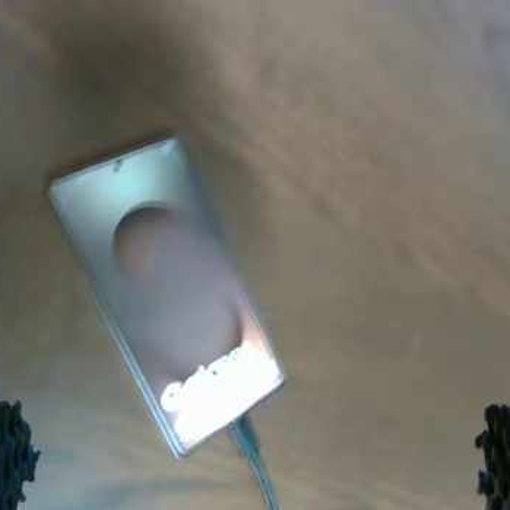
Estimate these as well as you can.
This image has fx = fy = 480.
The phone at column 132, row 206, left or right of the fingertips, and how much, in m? left 0.070
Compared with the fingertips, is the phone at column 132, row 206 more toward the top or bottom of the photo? Top.
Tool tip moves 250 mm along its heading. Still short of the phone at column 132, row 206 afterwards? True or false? False.
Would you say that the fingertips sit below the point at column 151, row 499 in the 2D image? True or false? False.
